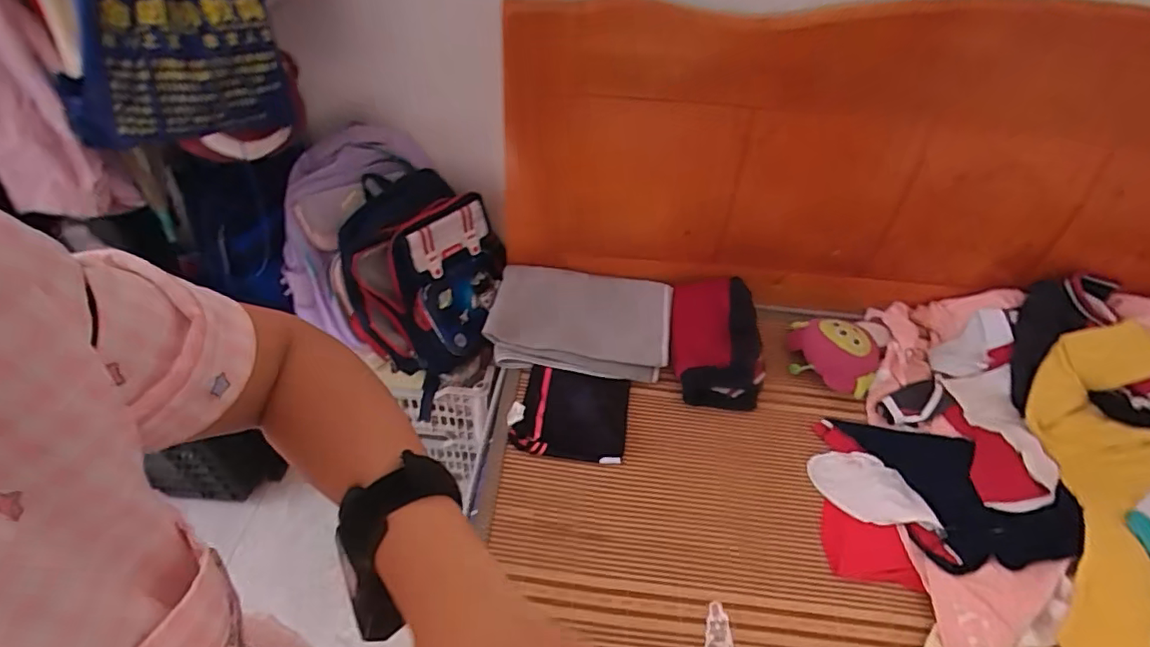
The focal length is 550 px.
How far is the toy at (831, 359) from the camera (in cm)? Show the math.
Opposite edges: (786, 340), (888, 340)
Physical span: about 19.4 cm
Span in pixels = 888 - 786 = 102 px
Depth = focal length * physical span / span in pixels = 550 * 19.4 / 102 = 104.6 cm
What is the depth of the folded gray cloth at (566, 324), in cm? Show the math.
Opposite edges: (488, 315), (669, 336)
Physical span: about 36.7 cm
Span in pixels = sqrt((669 - 488)^2 + (336 - 315)^2) = 182 px
Depth = focal length * physical span / span in pixels = 550 * 36.7 / 182 = 110.9 cm
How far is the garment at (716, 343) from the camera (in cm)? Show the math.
Opposite edges: (718, 278), (718, 409)
Physical span: about 25.3 cm
Span in pixels = 409 - 278 = 131 px
Depth = focal length * physical span / span in pixels = 550 * 25.3 / 131 = 106.2 cm
